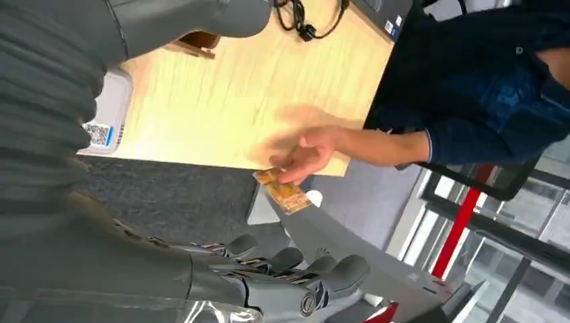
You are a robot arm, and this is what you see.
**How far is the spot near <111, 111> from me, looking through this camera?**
28.3 centimetres

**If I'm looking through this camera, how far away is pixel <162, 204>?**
125.6 centimetres

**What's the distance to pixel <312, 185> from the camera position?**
190.8 centimetres

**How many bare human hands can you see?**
There is one bare human hand.

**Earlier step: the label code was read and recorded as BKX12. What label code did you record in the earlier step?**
BKX12

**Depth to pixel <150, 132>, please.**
34.6 centimetres

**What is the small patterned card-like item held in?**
It is held in the person's hand.

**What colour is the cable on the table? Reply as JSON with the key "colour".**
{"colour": "black"}

